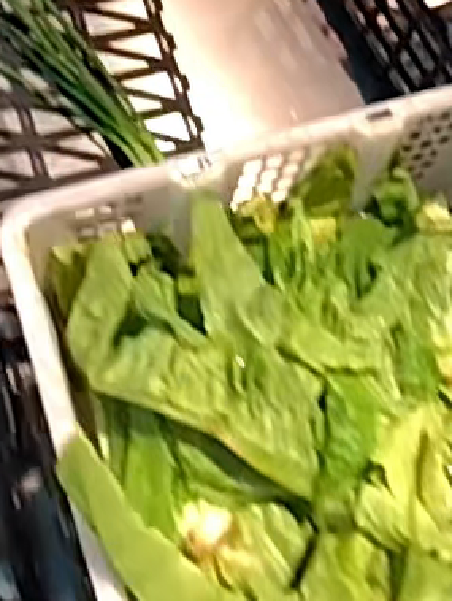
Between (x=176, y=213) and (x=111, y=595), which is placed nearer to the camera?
(x=111, y=595)

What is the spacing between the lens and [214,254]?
500 millimetres

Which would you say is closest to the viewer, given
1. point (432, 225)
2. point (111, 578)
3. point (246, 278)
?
point (111, 578)

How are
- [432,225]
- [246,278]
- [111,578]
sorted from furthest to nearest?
[432,225], [246,278], [111,578]

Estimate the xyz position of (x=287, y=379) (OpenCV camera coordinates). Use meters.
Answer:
(0.031, 0.039, 0.471)

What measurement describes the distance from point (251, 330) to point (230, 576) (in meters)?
0.13

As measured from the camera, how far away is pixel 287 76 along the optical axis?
744mm

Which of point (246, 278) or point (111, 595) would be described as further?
point (246, 278)

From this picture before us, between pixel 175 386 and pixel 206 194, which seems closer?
pixel 175 386

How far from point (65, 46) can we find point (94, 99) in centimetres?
4.8

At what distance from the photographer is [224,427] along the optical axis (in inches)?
18.06

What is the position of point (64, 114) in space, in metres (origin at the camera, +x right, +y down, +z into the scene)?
(-0.124, -0.141, 0.681)

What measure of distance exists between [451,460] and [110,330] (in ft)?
0.67

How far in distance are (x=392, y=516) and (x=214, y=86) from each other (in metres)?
0.42

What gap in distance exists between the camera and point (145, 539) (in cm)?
42.7

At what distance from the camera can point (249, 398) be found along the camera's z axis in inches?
18.46

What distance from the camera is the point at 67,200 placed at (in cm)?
48.8

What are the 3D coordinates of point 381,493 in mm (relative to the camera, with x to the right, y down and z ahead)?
(76, 93, 461)

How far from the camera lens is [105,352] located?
47.1 cm

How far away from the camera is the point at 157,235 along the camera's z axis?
21.54 inches

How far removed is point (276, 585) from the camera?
491 millimetres

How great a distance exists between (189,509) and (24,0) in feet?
1.33
